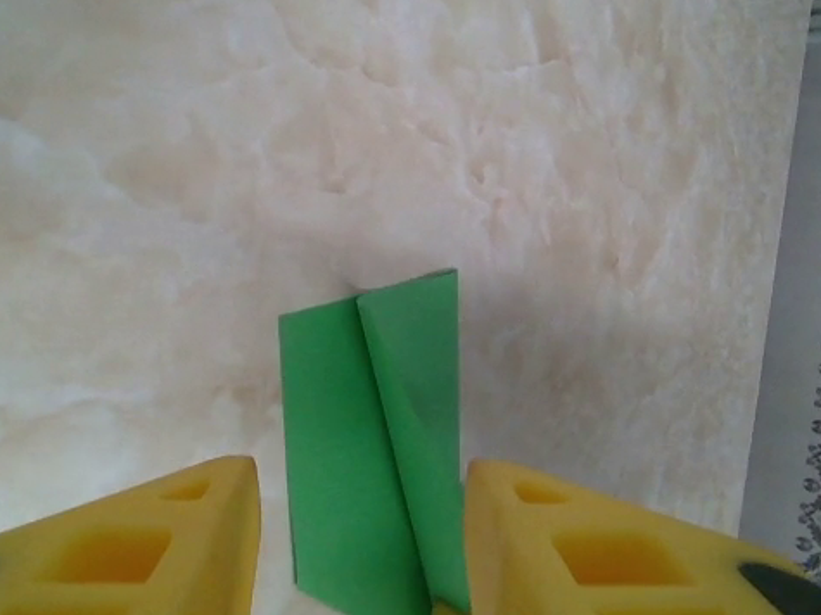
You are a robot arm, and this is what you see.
In the gripper's forward direction, the gap from the tips to the green paper at (355, 548) measures 113 mm.
The horizontal and vertical correction to target the green paper at (355, 548) is 2 mm left and 147 mm down.
